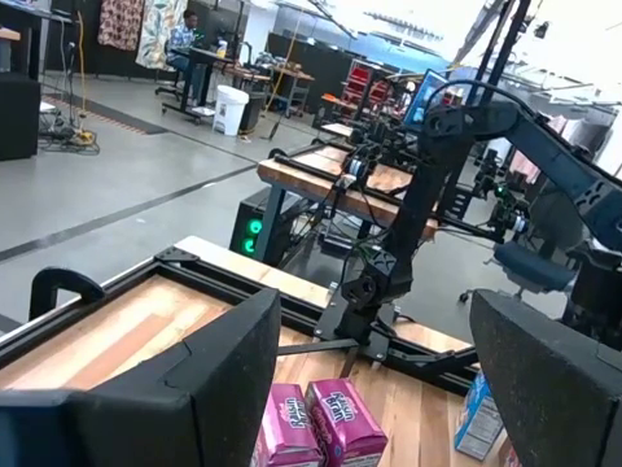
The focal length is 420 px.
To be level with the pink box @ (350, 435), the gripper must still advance 6 inches.
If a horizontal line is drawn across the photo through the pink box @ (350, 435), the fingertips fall above it.
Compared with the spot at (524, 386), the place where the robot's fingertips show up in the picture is higher.
